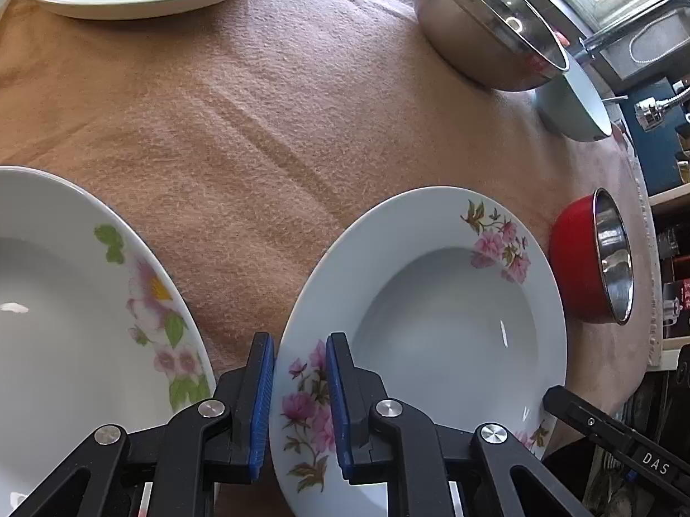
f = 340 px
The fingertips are 1.7cm off the table.
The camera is 14.5cm above the table.
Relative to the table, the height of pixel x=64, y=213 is 2.7cm.
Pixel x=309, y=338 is 2.5cm above the table.
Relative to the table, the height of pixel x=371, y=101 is 0.0cm.
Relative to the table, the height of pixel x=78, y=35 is 0.0cm.
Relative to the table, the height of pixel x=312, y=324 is 2.5cm.
